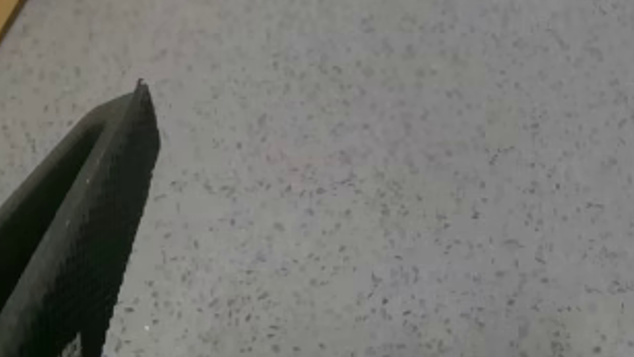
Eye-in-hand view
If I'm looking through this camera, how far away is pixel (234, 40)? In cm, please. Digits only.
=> 39.7
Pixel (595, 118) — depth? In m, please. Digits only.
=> 0.340
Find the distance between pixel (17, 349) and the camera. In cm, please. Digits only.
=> 7.3
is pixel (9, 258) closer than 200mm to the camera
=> Yes.
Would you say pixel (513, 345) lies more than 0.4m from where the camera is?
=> No.
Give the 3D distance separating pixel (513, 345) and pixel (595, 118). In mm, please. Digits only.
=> 142
